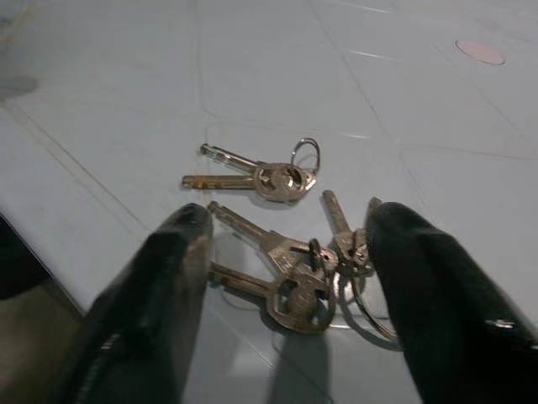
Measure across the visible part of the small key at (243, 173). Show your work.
Physical size: about 6.4 cm
Endpoints: (184, 177), (318, 169)
Apparent size = sqrt((318 - 184)^2 + (177 - 169)^2) = 134 px
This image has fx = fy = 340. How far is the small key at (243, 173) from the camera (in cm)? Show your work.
Distance from the camera = focal length * physical size / apparent size = 340 * 6.4 / 134 = 16.2 cm
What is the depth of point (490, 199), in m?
0.178
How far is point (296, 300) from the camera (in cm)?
12.0
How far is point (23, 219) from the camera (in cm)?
12.2
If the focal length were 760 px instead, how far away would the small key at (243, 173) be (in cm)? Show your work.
Distance from the camera = focal length * physical size / apparent size = 760 * 6.4 / 134 = 36.3 cm
